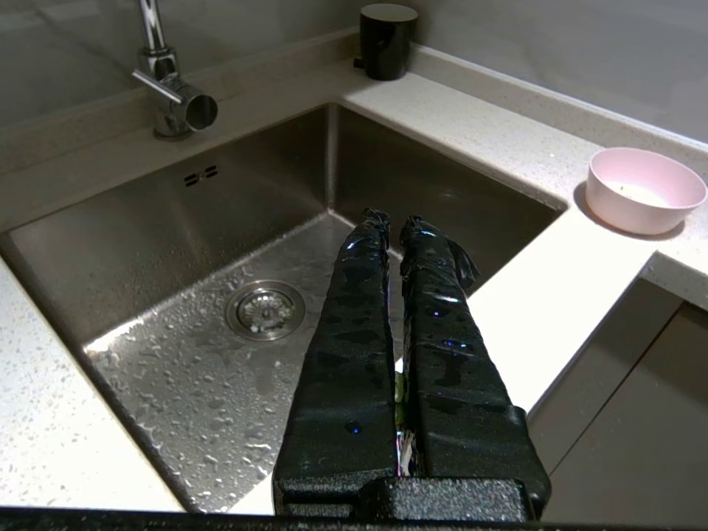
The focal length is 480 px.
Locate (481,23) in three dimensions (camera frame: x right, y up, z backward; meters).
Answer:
(0.188, 0.358, -0.717)

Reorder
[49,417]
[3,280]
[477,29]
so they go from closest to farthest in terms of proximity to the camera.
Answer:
[49,417] < [3,280] < [477,29]

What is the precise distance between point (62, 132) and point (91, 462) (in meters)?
0.43

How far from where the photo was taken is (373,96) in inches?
29.31

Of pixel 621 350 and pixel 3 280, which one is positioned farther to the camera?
pixel 621 350

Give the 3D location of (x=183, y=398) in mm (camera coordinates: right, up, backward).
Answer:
(-208, -162, -577)

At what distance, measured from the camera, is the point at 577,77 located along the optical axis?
66.0 cm

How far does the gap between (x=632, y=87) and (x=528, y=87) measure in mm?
135

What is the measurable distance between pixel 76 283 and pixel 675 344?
27.84 inches

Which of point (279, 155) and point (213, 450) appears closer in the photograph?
point (213, 450)

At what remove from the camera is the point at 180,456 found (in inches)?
20.63

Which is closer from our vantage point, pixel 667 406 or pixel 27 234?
pixel 27 234

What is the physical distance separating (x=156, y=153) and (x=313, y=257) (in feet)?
0.94

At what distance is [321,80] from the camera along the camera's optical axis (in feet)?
2.57

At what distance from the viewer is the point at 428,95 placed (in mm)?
756

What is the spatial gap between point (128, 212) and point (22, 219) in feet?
0.37

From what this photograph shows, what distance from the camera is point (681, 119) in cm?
60.2

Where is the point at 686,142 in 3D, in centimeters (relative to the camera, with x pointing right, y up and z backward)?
(41.0, 15.1, -60.1)

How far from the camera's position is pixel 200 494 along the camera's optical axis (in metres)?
0.50

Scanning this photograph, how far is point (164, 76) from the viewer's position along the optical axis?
1.861 ft

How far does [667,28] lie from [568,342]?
420mm

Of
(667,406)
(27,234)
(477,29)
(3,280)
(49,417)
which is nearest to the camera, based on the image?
(49,417)

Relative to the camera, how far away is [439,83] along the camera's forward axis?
79.0cm
